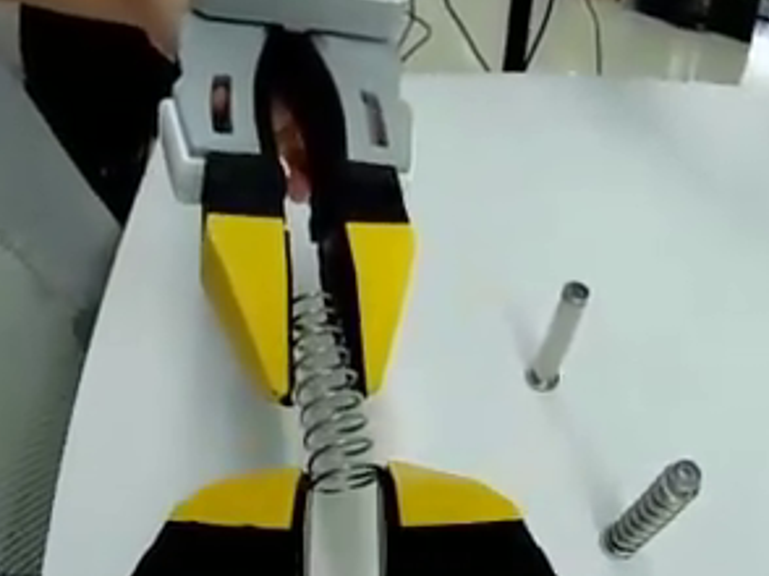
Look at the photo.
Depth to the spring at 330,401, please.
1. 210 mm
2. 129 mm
2
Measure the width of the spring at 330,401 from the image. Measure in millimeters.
16 mm
